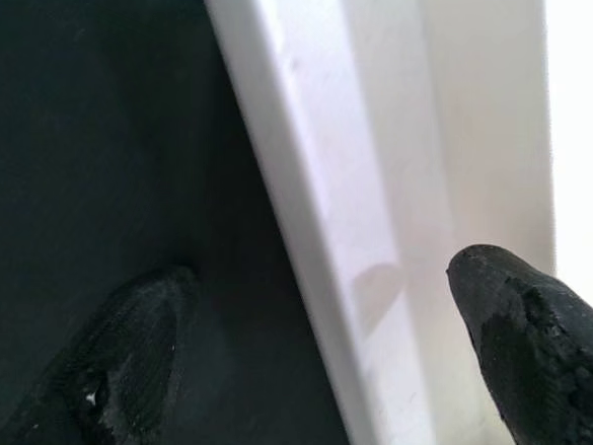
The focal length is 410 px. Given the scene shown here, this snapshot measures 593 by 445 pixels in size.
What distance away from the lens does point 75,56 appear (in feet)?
0.282

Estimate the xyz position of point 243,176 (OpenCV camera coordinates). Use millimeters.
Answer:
(-13, -11, 104)

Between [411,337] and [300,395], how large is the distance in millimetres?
38

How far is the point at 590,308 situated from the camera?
68mm

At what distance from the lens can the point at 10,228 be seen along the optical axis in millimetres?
89

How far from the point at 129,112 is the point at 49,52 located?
0.019 metres

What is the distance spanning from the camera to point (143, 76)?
8.9 cm

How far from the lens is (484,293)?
85 millimetres

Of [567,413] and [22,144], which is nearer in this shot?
[567,413]

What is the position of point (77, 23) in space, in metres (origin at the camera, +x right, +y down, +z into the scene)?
(-0.046, -0.042, 0.086)

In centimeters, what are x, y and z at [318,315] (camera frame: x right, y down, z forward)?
(0.6, 2.6, 11.6)

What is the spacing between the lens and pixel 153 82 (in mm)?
90

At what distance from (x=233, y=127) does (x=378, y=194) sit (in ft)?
0.129

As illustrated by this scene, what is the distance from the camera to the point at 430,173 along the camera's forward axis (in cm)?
10.8

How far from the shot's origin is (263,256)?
112 mm

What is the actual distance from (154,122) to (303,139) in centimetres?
3.4

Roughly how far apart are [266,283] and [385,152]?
0.047 meters

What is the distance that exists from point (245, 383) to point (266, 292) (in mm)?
28

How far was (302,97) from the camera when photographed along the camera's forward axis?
0.289 ft

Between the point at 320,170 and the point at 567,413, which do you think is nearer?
the point at 567,413
